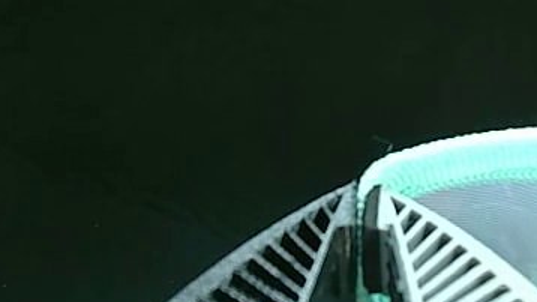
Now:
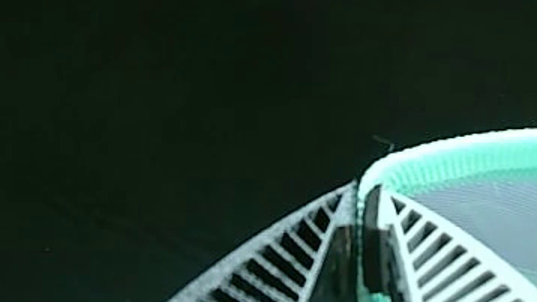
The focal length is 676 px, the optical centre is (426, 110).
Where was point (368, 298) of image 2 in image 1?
on the gripper
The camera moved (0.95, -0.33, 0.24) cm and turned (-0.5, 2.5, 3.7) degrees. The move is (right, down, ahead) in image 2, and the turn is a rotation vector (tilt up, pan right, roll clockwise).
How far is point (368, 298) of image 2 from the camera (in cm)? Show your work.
Same point in image 1: it moves with the camera, so can't triangulate
Depth ~ 13.0 cm
